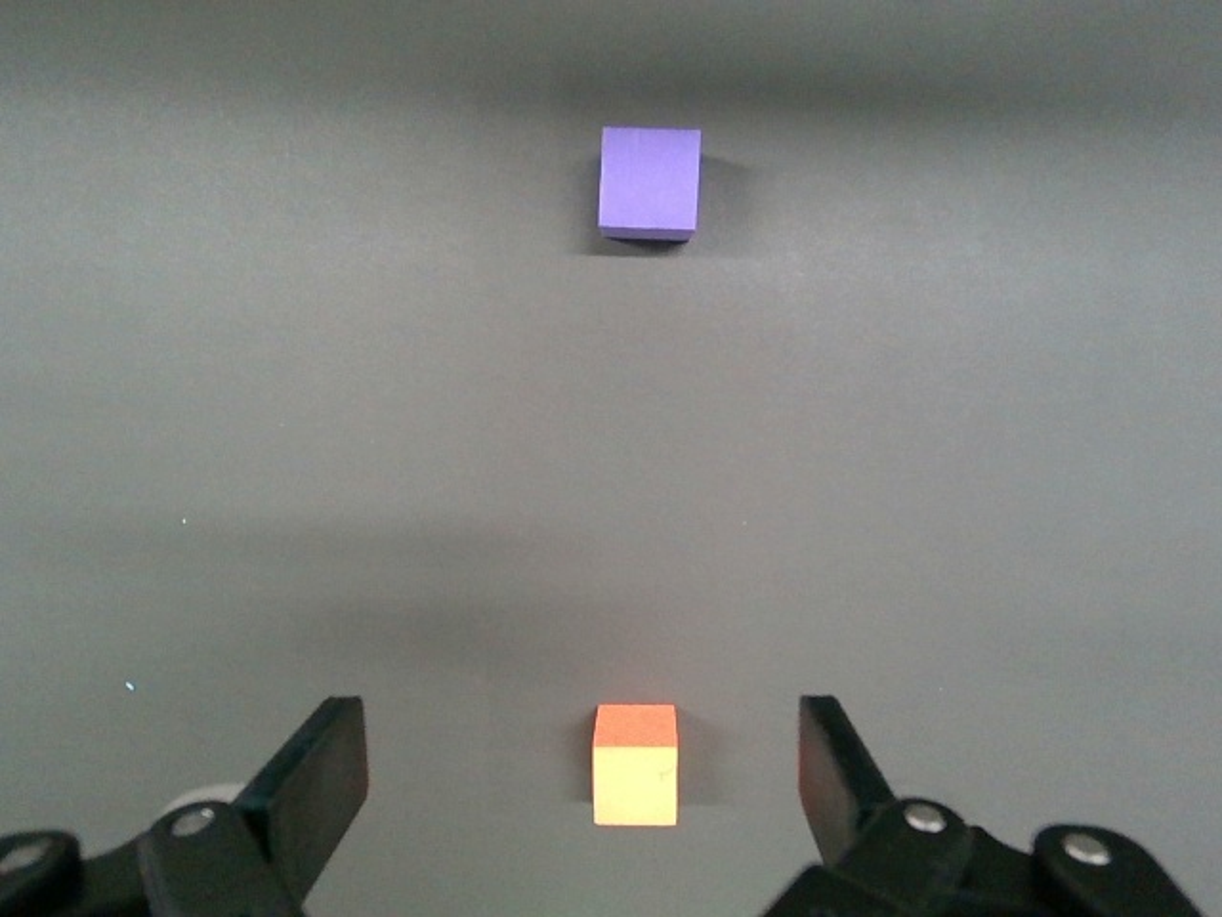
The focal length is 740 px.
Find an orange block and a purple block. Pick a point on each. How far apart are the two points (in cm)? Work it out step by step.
Orange block: pixel (636, 765), depth ~ 52.2 cm
Purple block: pixel (652, 184), depth ~ 45.6 cm
Difference in the image plane ~ 38.6 cm
Depth difference = 52.2 - 45.6 = 6.6 cm
Distance = sqrt(difference in the image plane**2 + depth difference**2) = sqrt(38.6**2 + 6.6**2) = 39.2 cm
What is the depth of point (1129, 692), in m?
0.558
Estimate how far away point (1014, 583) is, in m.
0.547
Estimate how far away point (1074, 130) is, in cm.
49.3
